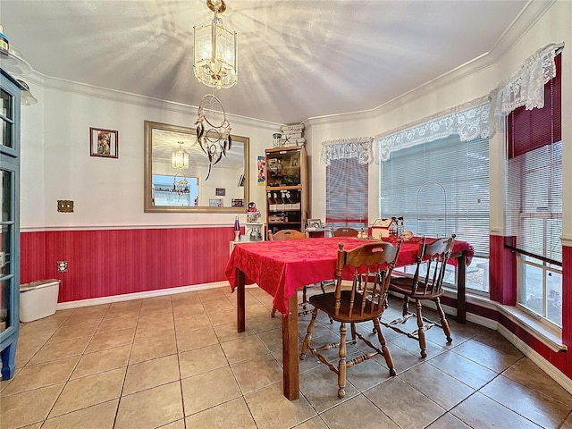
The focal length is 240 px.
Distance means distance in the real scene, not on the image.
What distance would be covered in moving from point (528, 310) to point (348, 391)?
5.68ft

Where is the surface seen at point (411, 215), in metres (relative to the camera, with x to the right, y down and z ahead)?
(1.63, 0.02, 3.16)

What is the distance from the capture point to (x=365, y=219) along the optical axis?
11.9 feet

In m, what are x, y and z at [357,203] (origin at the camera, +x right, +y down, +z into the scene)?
(1.09, -0.17, 3.69)

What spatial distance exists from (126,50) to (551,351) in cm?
414

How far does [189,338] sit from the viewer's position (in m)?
2.16

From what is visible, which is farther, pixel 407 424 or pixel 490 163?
pixel 490 163

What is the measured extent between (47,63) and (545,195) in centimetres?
466

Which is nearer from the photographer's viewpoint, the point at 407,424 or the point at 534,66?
the point at 407,424

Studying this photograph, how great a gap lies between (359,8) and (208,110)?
2.42 meters

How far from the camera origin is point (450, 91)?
2.72 m

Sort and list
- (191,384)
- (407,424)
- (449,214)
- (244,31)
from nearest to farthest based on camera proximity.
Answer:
(407,424) < (191,384) < (244,31) < (449,214)

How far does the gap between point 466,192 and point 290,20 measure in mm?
2400

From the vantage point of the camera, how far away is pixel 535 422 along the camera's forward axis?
1269 mm

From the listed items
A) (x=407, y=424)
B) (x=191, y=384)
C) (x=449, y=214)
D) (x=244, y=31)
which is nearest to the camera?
(x=407, y=424)

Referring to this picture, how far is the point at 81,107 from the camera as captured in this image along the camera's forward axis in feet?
9.68

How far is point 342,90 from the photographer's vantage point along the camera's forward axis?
9.97 feet

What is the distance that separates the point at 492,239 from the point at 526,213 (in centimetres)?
42

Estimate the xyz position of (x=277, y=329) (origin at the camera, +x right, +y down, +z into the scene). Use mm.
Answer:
(-81, 1097, 2318)

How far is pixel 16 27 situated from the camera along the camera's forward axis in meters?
2.00

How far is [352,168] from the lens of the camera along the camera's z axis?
3742mm

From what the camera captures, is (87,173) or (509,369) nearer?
(509,369)

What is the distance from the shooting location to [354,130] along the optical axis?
3.74 m
